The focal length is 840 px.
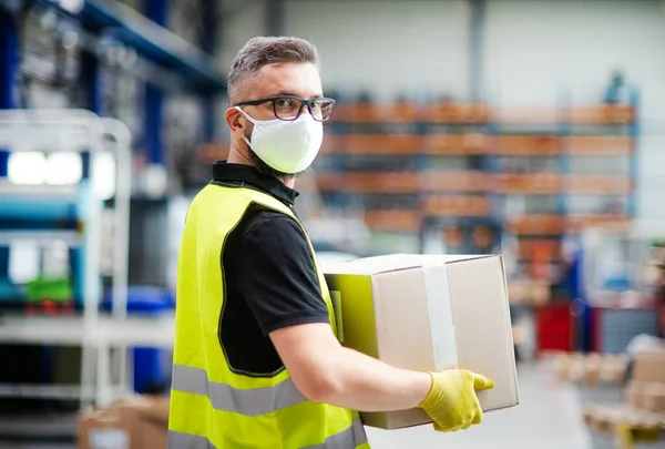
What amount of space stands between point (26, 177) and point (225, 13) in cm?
1049

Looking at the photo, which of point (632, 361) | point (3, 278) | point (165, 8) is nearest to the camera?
point (632, 361)

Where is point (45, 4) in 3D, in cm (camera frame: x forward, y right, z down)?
(723, -246, -188)

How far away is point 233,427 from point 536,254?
41.4ft

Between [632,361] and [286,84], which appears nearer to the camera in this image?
[286,84]

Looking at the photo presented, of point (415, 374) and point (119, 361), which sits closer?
point (415, 374)

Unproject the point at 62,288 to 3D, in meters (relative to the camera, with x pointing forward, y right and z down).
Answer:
(5.79, -1.85, 0.44)

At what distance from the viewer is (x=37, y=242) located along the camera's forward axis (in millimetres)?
5859

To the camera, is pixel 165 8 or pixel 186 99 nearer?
pixel 165 8

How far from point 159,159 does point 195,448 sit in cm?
1045

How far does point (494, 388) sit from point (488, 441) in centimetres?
438

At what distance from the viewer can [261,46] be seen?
5.15ft

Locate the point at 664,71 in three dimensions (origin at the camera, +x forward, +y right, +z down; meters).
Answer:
(15.45, 6.08, -2.80)

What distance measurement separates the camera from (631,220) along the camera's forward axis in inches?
549

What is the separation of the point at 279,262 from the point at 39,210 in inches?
194

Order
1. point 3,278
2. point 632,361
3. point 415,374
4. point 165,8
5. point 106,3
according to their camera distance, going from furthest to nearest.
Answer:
point 165,8
point 106,3
point 3,278
point 632,361
point 415,374

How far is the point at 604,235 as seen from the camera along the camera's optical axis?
1078 cm

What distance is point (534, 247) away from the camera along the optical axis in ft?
45.9

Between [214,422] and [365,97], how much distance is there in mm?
13571

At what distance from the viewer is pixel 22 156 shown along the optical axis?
23.2 ft

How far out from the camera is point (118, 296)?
570cm

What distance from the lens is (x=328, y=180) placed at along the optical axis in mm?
14656

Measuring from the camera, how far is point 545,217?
46.5 feet
